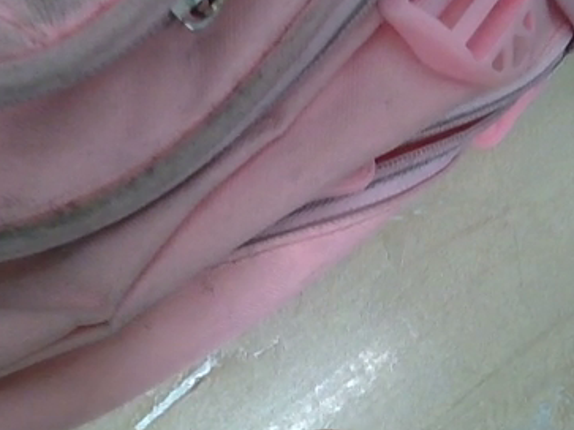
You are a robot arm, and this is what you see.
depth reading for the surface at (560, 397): 22 cm
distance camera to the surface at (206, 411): 17 cm
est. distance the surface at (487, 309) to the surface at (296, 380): 7 cm
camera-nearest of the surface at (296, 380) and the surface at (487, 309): the surface at (296, 380)
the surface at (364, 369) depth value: 19 cm
